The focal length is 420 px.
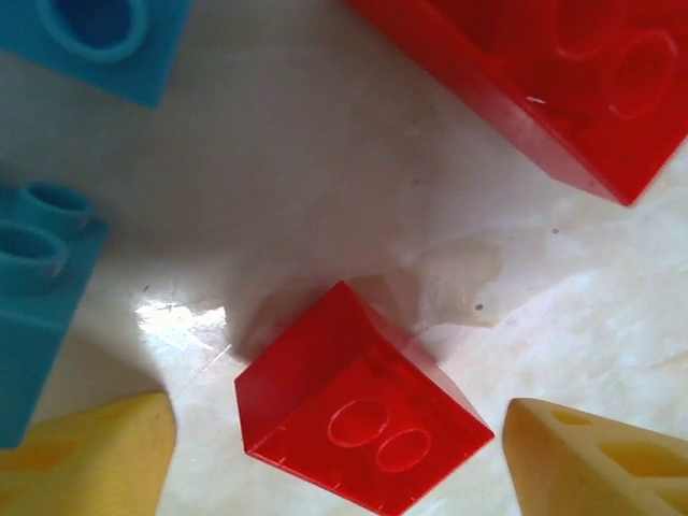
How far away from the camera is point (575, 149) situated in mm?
67

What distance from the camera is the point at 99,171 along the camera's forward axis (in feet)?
0.224

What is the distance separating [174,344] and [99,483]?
0.028m

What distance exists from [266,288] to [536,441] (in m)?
0.061

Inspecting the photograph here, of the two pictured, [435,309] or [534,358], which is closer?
[435,309]

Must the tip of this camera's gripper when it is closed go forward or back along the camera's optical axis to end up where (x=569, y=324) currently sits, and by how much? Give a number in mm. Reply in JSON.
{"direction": "forward", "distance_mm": 29}

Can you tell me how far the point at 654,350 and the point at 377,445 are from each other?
11.7 centimetres

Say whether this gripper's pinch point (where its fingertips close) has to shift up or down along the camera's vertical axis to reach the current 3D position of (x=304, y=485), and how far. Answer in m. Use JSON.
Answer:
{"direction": "down", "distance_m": 0.030}

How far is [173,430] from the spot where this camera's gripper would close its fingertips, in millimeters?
38

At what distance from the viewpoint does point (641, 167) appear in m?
0.073

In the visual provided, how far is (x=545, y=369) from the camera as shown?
13.0 centimetres

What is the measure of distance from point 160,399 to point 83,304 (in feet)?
0.083

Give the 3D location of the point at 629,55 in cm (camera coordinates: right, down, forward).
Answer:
(4.4, -3.1, 6.3)

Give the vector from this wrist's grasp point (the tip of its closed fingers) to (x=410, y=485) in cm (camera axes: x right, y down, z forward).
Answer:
(1.6, 1.6, 0.1)

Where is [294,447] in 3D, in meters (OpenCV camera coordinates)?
(-0.008, 0.034, 0.078)

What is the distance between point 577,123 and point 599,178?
0.46 inches

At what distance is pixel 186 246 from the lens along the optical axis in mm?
79

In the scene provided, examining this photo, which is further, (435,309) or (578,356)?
(578,356)

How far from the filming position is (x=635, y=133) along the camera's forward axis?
7.0 centimetres

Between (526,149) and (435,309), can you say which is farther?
(435,309)

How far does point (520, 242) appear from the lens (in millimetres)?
103

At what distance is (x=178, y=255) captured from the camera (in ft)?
0.259

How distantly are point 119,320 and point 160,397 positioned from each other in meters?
0.019

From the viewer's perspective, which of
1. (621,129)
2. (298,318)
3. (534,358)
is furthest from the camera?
(534,358)

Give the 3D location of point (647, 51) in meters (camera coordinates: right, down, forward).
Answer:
(0.047, -0.032, 0.064)

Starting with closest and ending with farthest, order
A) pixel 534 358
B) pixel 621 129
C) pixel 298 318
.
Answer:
pixel 621 129 < pixel 298 318 < pixel 534 358

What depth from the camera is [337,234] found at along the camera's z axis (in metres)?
0.087
